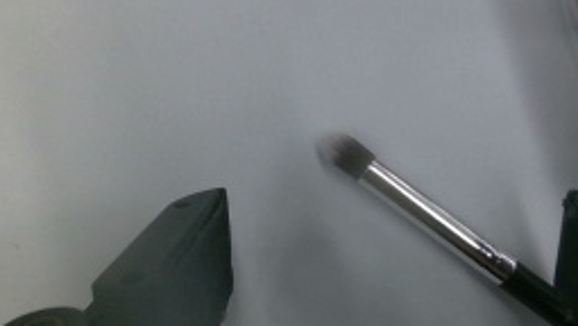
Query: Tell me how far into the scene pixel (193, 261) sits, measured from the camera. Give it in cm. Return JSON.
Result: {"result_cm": 8}
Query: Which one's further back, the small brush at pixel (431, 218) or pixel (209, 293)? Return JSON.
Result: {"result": "small brush at pixel (431, 218)"}
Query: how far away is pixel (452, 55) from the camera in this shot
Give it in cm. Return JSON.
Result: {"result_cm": 12}
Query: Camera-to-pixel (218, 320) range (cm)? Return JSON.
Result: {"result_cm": 9}
